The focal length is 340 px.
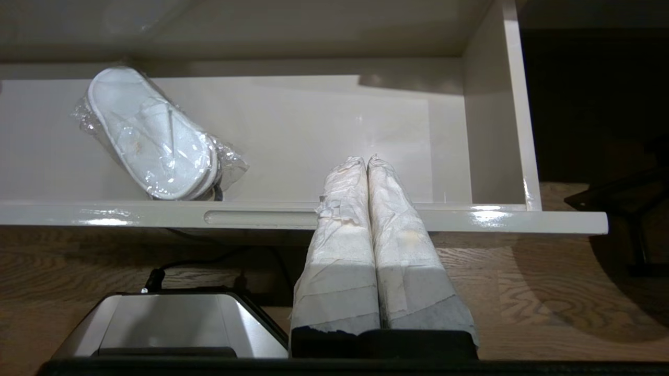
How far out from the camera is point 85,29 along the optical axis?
1.588ft

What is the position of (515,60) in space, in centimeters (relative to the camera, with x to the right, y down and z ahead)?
(19.6, -14.5, 37.4)

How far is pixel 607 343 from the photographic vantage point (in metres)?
0.827

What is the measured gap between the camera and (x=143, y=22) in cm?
46.6

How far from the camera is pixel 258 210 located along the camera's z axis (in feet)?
0.922

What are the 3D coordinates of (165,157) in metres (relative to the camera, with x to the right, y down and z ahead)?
(-0.244, -0.045, 0.467)

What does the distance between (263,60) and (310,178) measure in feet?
0.719

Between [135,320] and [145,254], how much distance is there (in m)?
0.327

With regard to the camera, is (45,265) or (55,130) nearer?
(55,130)

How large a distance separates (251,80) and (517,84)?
389 millimetres

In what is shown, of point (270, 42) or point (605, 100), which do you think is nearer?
point (270, 42)

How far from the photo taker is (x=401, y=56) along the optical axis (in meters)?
0.543

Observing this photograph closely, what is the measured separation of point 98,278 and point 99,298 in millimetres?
53

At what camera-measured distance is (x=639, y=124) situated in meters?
0.956

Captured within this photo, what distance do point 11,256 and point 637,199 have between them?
1.708 m

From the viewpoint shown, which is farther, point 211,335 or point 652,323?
point 652,323

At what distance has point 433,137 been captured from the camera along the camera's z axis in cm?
51.5

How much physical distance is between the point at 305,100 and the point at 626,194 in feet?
3.071

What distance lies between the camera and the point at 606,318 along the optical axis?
0.841 metres

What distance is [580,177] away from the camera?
3.021 ft

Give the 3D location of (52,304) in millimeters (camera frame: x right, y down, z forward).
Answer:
(-745, 295, 855)
